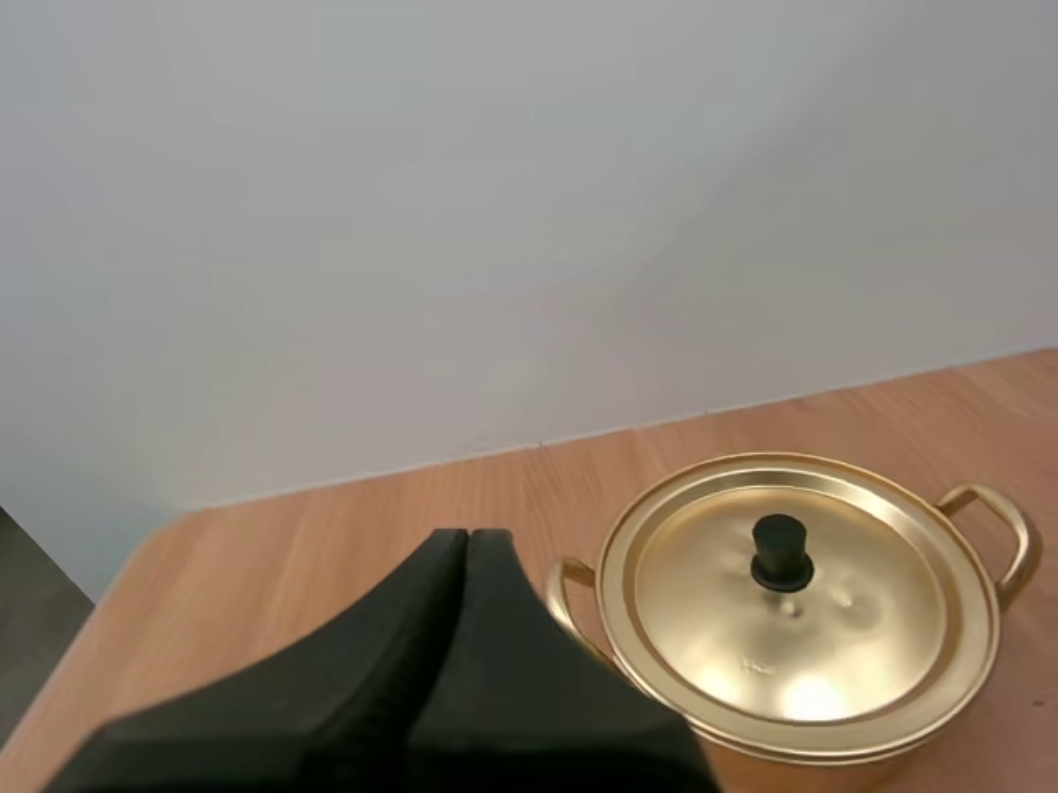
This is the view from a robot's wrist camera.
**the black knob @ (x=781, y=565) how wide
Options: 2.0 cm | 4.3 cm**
2.0 cm

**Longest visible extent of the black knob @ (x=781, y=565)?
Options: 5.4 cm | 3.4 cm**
3.4 cm

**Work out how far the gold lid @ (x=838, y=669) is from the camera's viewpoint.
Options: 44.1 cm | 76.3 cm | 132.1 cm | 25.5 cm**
25.5 cm

